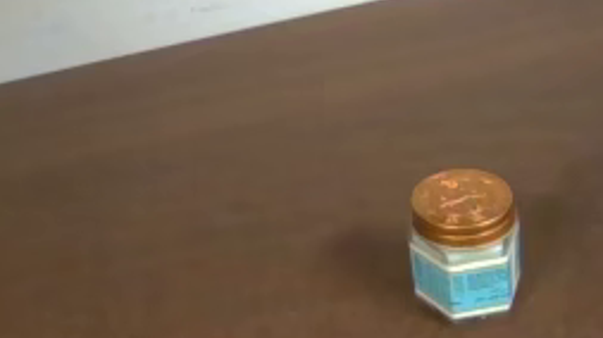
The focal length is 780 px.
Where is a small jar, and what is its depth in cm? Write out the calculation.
Position in the image: (465, 260)
Opposite edges: (464, 170), (464, 317)
Span in pixels = 317 - 170 = 147 px
Real span ~ 6.0 cm
Depth = focal length * real span / span in pixels = 780 * 6.0 / 147 = 31.8 cm
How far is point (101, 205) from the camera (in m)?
0.456
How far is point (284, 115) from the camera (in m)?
0.497
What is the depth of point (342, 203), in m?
0.406
